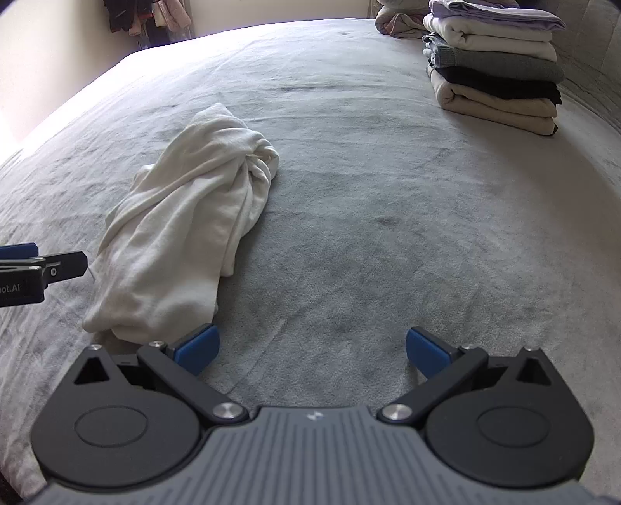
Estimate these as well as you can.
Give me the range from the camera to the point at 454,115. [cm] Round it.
approx. 33 cm
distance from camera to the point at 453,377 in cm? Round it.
approx. 7 cm
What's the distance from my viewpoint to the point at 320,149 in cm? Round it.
approx. 28 cm
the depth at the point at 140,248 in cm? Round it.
approx. 15 cm
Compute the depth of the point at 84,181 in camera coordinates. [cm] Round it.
approx. 32 cm
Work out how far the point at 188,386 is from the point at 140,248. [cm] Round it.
approx. 12 cm
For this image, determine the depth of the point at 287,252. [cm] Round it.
approx. 20 cm
